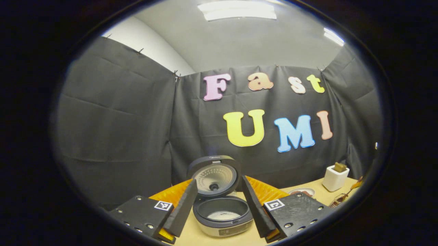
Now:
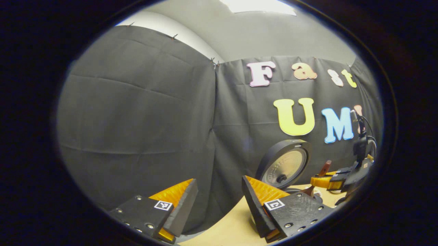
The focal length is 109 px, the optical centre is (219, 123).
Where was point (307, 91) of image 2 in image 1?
[259, 102]
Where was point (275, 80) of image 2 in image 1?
[229, 93]
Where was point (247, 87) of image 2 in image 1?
[200, 102]
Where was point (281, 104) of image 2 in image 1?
[230, 117]
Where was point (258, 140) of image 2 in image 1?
[209, 151]
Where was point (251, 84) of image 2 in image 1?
[204, 98]
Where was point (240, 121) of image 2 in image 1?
[192, 133]
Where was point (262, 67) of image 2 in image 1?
[218, 80]
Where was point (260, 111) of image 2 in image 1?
[210, 124]
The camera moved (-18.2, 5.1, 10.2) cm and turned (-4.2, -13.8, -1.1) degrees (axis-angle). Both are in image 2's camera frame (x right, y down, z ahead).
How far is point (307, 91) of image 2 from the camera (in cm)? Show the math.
Same point in image 1: (259, 102)
Lens distortion: too large to triangulate
Estimated depth ~ 66.5 cm
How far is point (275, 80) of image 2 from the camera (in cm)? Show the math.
Same point in image 1: (229, 93)
Lens distortion: too large to triangulate
Estimated depth ~ 82.2 cm
